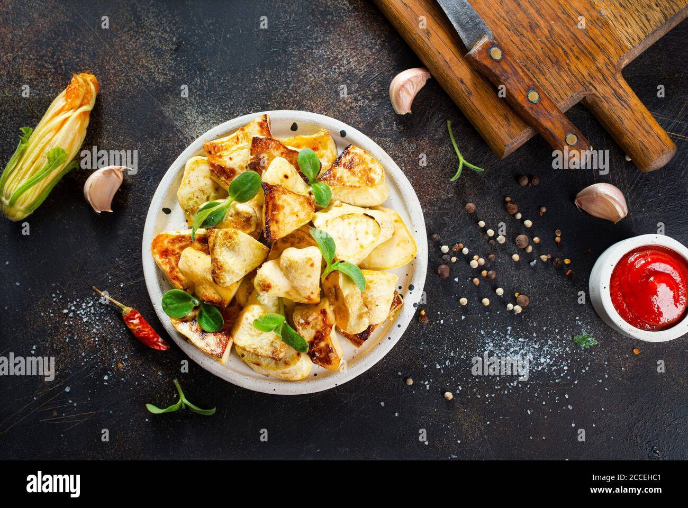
Prompt: I'm curious how wide the garlic clove at (x=603, y=201) is. (in millimeters)
Response: 26

Prompt: How wide is the green microgreen leaf at (x=179, y=405), so I know how far to open the claw? (in millimeters)
Response: 20

Prompt: What width must the gripper clear to close on the dried red chili pepper? (in millimeters)
Response: 13

